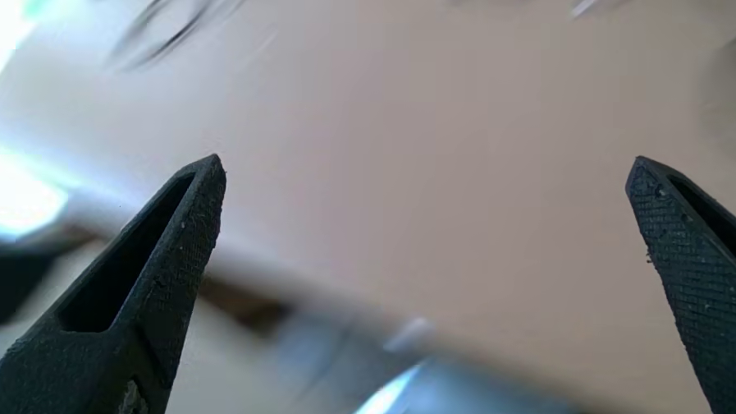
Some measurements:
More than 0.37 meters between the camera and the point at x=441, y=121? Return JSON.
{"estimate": true}
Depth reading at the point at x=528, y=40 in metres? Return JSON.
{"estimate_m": 0.469}
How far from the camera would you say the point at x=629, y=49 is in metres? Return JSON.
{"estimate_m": 0.412}
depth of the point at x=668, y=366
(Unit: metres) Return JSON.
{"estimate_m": 0.301}
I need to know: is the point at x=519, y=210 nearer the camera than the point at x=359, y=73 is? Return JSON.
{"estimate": true}
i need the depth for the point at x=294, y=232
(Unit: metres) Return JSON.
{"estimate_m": 0.511}
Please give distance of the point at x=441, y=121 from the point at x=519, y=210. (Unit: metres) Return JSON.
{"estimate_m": 0.124}
